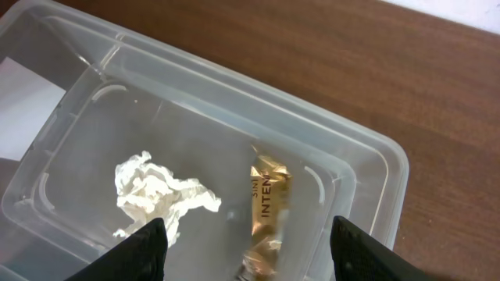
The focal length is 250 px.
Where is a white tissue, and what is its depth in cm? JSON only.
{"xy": [155, 195], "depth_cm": 22.2}
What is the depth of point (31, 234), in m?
0.25
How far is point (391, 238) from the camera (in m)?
0.15
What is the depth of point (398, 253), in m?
0.25
